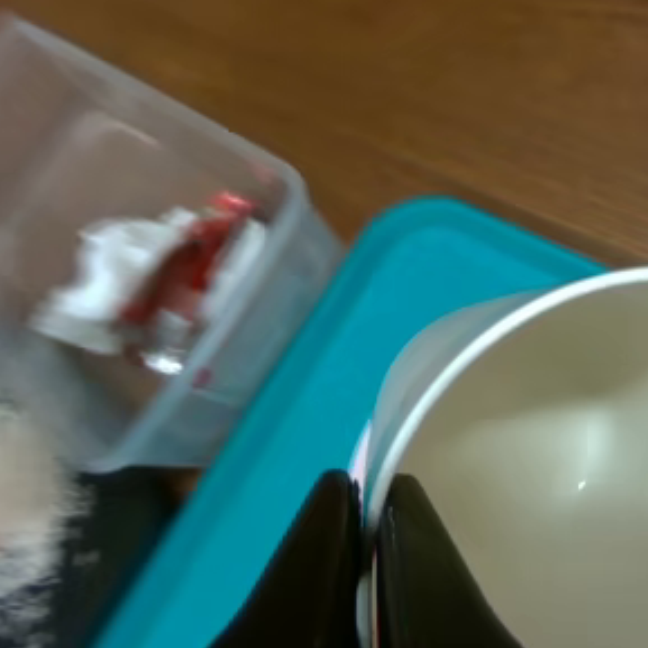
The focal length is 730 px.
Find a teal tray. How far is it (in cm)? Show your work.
Location: (440, 258)
Opposite edges: (144, 571), (508, 225)
Span in pixels = √((508 - 144)² + (571 - 225)²) = 502 px
Real span ≈ 28.5 cm
Distance from the camera = focal length · real span / span in pixels = 730 · 28.5 / 502 = 41.4 cm
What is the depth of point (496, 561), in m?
0.123
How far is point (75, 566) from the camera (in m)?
0.443
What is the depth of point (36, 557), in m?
0.454
